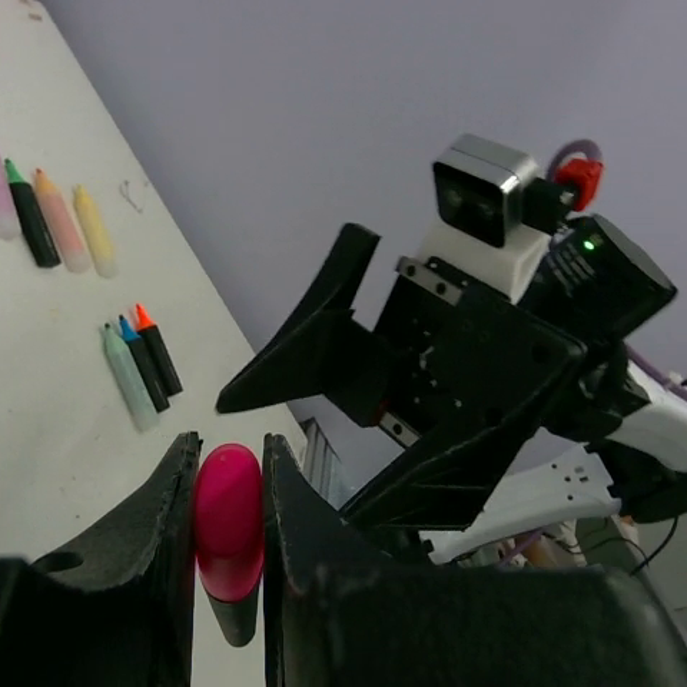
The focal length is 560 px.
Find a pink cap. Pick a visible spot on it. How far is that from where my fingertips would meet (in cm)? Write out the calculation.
Where the fingertips would meet: pixel (242, 440), depth ≈ 14.8 cm
Pink cap: pixel (228, 521), depth ≈ 11.5 cm
Forward = object depth - fingertip depth = 11.5 - 14.8 = -3.3 cm
Right of the fingertips ≈ -0.1 cm
Down from the fingertips ≈ 1.1 cm
Straight-line distance = √(forward² + right² + down²) = √((-3.3)² + (-0.1)² + 1.1²) = 3.5 cm
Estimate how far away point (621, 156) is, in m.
0.70
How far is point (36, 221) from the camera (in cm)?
46.7
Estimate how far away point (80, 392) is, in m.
0.45
